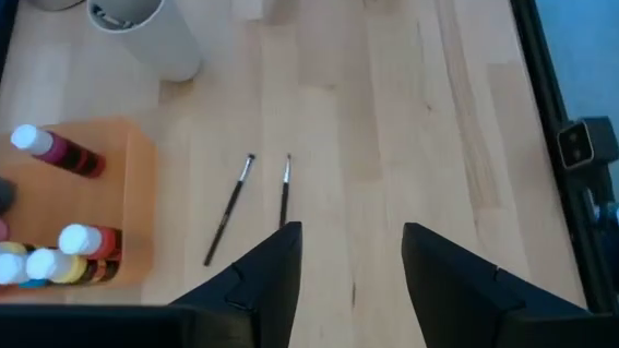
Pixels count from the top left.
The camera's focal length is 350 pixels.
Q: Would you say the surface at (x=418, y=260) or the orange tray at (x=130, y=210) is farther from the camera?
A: the orange tray at (x=130, y=210)
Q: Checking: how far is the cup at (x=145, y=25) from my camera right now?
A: 35.6 centimeters
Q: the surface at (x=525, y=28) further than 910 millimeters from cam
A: no
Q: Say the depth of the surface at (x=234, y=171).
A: 43.1 centimeters
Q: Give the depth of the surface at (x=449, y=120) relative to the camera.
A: 41.6 centimeters
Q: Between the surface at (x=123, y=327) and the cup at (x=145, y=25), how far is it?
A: 38.8 centimeters
